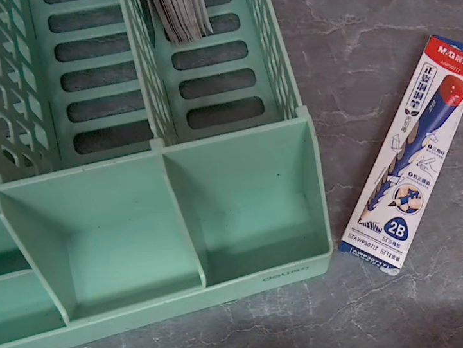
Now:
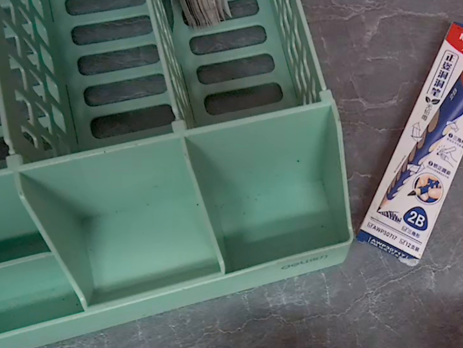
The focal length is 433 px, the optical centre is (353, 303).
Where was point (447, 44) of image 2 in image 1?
[426, 56]
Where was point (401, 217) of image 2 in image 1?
[381, 228]
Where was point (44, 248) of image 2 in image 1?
[25, 265]
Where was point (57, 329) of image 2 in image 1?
[40, 344]
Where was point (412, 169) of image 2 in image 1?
[392, 180]
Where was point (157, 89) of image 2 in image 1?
[139, 105]
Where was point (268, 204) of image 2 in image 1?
[250, 216]
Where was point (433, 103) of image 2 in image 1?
[413, 115]
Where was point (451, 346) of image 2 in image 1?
out of view
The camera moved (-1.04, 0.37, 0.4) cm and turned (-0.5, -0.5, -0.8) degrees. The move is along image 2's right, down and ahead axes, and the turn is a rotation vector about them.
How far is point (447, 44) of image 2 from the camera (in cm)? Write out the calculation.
Same point in image 1: (426, 56)
Lens distortion: small, but non-square pixels can throw off triangulation
Depth by eye ≈ 33.7 cm
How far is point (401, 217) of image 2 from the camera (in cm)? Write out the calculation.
Same point in image 1: (381, 228)
Lens distortion: small, but non-square pixels can throw off triangulation
Depth by eye ≈ 30.9 cm
